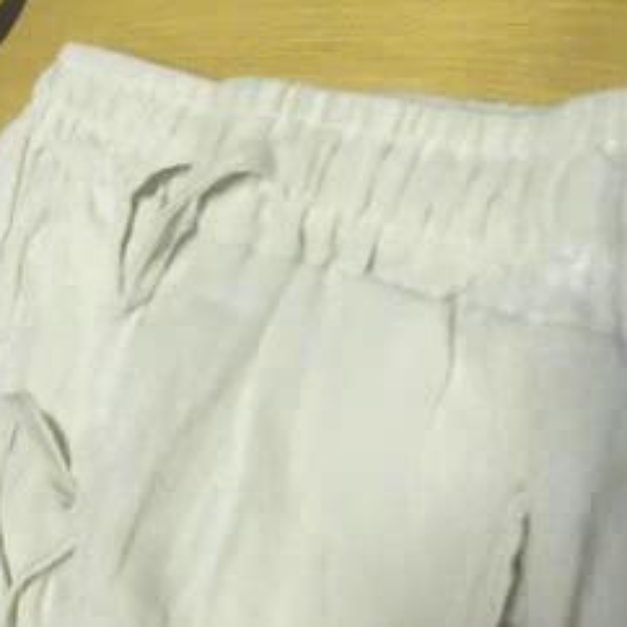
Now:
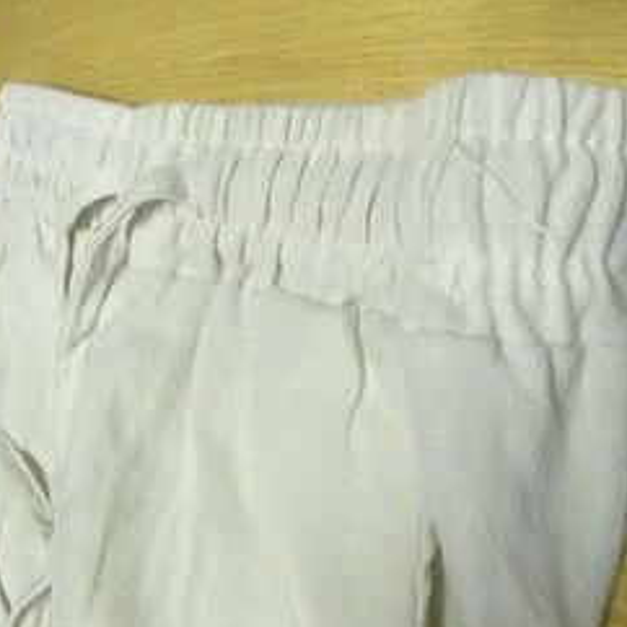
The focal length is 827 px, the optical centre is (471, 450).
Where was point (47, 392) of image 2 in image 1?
[85, 357]
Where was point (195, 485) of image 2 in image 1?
[249, 469]
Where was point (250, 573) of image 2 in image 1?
[302, 562]
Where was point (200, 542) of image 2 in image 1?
[248, 527]
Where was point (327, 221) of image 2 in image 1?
[436, 214]
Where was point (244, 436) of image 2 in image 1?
[312, 423]
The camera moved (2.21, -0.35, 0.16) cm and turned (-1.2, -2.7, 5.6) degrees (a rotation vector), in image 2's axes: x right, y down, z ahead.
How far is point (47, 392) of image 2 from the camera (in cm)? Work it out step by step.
In image 1: (85, 357)
Lens distortion: too large to triangulate
Depth ≈ 22.7 cm
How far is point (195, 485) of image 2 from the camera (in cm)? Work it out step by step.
In image 1: (249, 469)
Lens distortion: too large to triangulate
Depth ≈ 18.0 cm
